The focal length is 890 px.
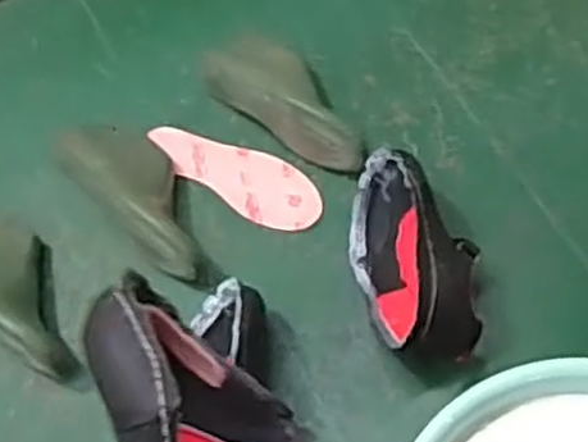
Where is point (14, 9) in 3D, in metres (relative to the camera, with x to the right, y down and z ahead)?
(-0.332, -0.253, 1.129)

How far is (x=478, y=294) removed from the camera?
88.8 centimetres

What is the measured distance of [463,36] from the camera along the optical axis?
1017 millimetres

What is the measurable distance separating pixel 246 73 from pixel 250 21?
0.14 meters

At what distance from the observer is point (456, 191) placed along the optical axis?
921mm

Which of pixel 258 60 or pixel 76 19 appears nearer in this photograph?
pixel 258 60

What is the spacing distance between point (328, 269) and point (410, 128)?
193 mm

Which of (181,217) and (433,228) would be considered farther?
(181,217)

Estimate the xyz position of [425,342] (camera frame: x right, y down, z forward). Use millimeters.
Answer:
(120, 111, 800)

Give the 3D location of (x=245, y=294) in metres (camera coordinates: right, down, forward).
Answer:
(-0.046, 0.070, 0.862)

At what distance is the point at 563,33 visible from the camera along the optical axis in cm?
100.4

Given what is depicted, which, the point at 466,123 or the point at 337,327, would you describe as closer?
the point at 337,327

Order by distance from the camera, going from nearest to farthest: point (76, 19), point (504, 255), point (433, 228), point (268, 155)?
point (433, 228)
point (504, 255)
point (268, 155)
point (76, 19)

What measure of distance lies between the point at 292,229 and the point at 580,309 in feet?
1.00

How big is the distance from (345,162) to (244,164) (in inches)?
4.65

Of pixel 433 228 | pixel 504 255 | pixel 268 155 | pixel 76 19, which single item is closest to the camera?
pixel 433 228

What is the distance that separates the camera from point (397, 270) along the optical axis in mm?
888

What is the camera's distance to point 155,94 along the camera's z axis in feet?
3.43

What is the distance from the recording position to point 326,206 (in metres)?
0.95

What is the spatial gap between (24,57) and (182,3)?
0.19 metres

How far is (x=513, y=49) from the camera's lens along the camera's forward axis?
3.287ft

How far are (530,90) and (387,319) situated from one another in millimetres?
319

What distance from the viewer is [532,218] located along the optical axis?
35.60 inches
